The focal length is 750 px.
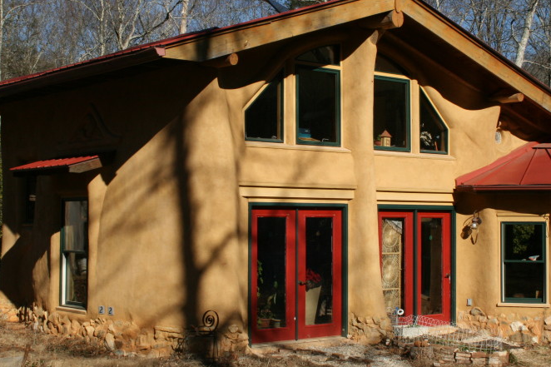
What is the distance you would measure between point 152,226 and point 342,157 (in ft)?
10.7

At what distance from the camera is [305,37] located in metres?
11.7

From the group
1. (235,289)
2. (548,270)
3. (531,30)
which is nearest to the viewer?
(235,289)

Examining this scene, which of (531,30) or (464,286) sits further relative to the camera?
(531,30)

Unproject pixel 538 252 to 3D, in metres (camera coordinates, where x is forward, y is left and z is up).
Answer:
(13.09, -4.66, -1.23)

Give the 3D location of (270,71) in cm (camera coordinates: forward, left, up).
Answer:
(1138, 8, 171)

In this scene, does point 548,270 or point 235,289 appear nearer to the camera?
point 235,289

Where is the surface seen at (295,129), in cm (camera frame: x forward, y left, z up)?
(1169, -32, 85)

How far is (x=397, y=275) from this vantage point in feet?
42.9

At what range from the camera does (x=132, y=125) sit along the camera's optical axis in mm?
11255

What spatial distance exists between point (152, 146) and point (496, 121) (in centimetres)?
679

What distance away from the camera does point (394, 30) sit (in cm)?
1282

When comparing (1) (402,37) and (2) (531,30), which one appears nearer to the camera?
(1) (402,37)

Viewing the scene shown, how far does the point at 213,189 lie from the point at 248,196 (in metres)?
0.84

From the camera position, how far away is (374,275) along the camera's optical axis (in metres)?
12.1

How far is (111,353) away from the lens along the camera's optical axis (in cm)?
1082

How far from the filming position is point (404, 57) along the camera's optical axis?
43.3ft

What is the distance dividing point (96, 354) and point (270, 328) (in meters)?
2.55

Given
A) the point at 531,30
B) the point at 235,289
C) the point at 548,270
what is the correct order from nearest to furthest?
the point at 235,289
the point at 548,270
the point at 531,30

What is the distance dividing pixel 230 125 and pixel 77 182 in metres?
2.93

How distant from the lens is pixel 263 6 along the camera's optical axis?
28210mm

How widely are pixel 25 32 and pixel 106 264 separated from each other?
18873 mm

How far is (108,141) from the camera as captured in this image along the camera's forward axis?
11.6m
